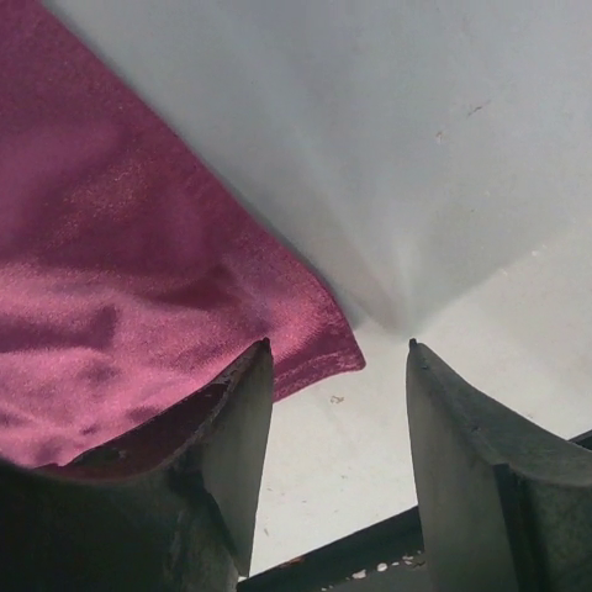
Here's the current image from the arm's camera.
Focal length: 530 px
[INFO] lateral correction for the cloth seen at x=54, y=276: left
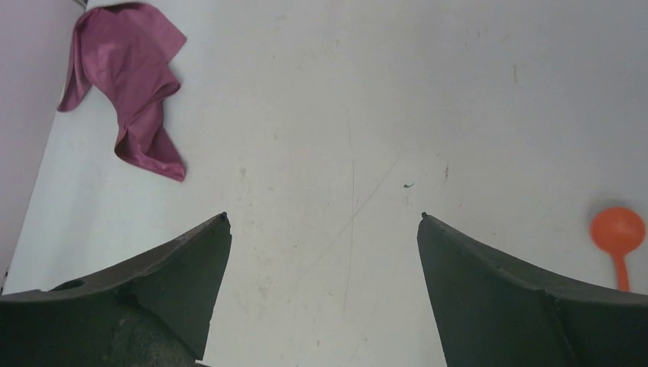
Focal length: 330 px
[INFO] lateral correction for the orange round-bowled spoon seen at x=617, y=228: right
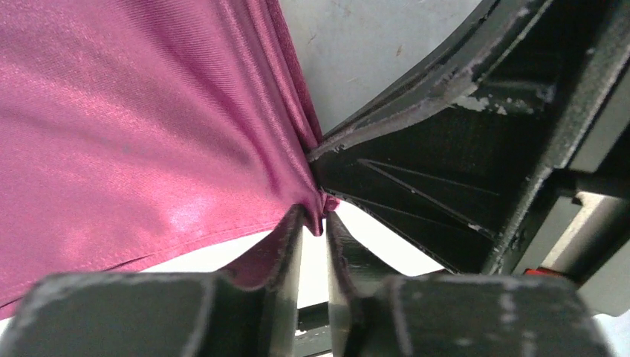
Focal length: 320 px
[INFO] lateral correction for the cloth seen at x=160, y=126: left
